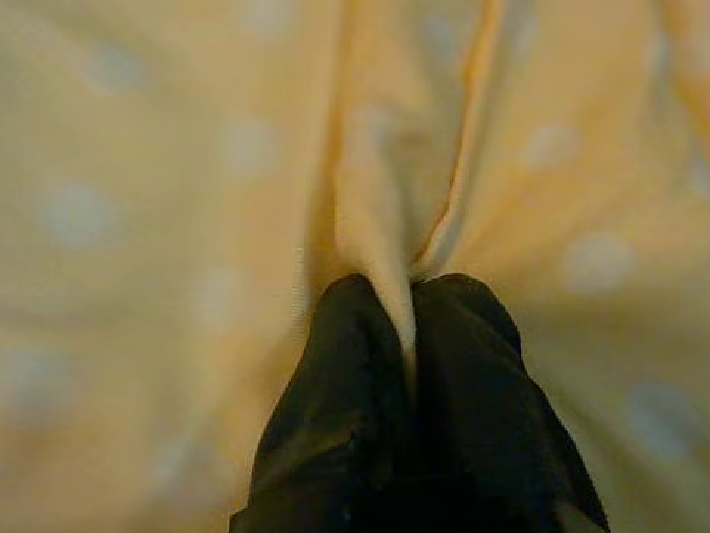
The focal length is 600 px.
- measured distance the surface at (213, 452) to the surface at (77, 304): 29 mm
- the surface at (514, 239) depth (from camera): 99 mm
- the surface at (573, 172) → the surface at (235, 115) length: 58 mm
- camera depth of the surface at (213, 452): 85 mm
